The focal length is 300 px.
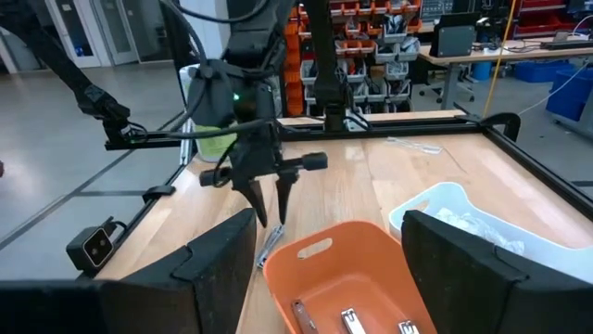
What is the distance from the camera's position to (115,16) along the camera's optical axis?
5.17 meters

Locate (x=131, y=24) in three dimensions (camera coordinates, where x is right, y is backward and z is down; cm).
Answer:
(-299.3, -528.7, -253.7)

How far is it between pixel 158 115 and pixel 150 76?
2151mm

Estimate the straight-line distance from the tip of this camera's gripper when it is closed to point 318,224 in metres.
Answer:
0.38

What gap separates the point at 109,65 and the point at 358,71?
17.001ft

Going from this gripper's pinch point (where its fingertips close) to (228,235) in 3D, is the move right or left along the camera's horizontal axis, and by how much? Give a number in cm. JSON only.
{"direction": "left", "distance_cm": 2.9}

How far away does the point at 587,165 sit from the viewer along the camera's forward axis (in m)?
2.05

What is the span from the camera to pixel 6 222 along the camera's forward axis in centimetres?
193.9

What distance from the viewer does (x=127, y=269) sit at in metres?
0.41

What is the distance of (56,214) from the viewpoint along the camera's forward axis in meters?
1.98

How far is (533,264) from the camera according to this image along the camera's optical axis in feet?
0.21

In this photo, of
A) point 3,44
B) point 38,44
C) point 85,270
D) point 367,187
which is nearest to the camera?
point 85,270

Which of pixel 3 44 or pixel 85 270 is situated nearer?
pixel 85 270

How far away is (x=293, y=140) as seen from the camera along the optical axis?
2.538ft

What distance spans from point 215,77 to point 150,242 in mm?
288

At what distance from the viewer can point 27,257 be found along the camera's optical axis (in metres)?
1.63

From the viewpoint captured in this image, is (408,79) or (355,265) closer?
(355,265)

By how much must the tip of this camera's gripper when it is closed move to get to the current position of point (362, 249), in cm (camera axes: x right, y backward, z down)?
(6.8, -25.5, 8.2)

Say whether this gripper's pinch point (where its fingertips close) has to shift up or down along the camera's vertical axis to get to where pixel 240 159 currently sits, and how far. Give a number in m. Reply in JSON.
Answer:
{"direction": "up", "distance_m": 0.028}

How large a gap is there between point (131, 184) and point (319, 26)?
2173 millimetres

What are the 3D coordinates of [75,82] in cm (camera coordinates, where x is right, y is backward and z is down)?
(-52.0, -68.9, -19.7)

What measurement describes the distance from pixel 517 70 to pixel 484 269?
15.228 ft

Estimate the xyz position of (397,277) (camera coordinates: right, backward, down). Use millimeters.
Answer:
(110, -332, 124)

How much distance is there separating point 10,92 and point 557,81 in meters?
7.64

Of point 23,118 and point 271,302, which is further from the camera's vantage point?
point 23,118

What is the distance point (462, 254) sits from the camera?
0.07m

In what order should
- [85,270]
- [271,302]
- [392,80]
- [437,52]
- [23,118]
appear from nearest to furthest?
1. [271,302]
2. [85,270]
3. [437,52]
4. [392,80]
5. [23,118]
